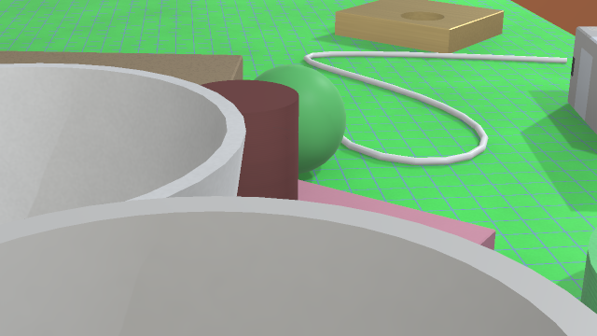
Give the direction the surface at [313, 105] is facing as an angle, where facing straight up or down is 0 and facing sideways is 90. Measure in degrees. 60
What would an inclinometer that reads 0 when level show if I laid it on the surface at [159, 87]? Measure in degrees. 81
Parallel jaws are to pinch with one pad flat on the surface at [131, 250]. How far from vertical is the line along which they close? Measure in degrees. 90
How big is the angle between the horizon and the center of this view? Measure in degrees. 21
